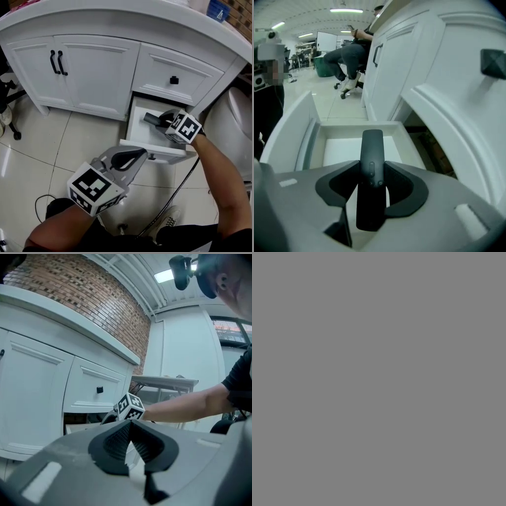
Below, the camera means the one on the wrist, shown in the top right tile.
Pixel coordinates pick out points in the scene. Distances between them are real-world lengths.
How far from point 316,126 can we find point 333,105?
0.80 meters

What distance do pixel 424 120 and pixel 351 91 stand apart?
47.51 inches

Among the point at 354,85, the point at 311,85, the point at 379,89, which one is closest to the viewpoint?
the point at 379,89

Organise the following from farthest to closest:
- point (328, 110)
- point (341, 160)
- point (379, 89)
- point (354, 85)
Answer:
point (354, 85) → point (328, 110) → point (379, 89) → point (341, 160)

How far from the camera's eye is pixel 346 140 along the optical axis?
7.86 inches

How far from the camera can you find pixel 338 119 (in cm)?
64.9

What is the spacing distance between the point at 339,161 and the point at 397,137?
0.18 meters

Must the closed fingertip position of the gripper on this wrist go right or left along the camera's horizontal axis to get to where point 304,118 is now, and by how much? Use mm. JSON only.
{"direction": "left", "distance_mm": 118}

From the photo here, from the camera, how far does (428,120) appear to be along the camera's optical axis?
112mm

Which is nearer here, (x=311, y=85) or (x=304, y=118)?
(x=304, y=118)

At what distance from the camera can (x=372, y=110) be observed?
0.43 m

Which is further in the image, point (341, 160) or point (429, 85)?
point (341, 160)

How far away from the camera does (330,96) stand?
2.893 feet

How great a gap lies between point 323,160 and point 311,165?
0.06 metres

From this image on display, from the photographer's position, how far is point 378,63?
310 mm

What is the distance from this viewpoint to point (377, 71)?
32.9 centimetres

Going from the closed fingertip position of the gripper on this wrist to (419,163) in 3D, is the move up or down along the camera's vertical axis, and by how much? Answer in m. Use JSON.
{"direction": "down", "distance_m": 0.036}

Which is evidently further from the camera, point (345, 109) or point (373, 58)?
point (345, 109)

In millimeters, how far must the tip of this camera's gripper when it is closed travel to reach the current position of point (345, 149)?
106

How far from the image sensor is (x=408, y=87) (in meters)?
0.15

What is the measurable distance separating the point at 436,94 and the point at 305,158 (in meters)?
0.23

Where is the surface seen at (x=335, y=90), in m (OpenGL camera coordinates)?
(-0.739, 0.608, -1.026)

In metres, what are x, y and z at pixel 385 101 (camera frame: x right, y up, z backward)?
(0.022, 0.091, -0.265)

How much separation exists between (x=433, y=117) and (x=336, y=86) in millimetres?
1386

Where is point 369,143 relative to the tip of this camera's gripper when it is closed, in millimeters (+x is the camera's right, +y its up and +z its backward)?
(3, 23, -8)

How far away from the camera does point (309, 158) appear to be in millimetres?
90

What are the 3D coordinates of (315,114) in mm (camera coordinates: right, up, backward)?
(-156, 28, -141)
